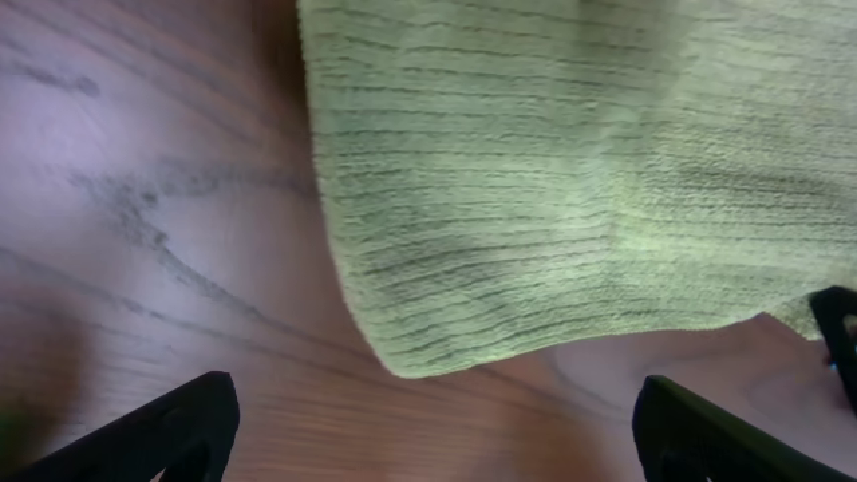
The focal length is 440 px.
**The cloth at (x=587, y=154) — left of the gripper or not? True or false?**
false

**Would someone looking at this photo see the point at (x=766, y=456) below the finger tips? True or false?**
true

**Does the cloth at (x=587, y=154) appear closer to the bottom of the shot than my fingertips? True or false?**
false

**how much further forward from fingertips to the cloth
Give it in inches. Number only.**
4.5

